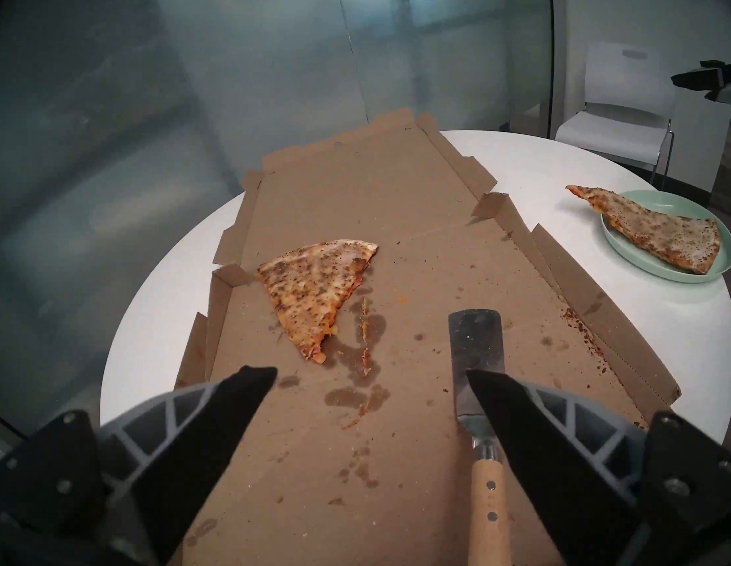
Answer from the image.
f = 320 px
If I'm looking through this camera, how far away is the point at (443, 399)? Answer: Roughly 28.4 centimetres from the viewpoint.
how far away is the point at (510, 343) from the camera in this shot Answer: 30.9 centimetres.
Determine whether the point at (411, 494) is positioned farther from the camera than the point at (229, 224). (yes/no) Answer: no
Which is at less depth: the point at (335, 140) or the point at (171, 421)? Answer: It looks like the point at (171, 421) is nearer.
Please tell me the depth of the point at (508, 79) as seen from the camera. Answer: 136.3 centimetres, roughly.
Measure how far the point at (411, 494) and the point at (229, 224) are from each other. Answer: Around 60.1 centimetres, point to point.
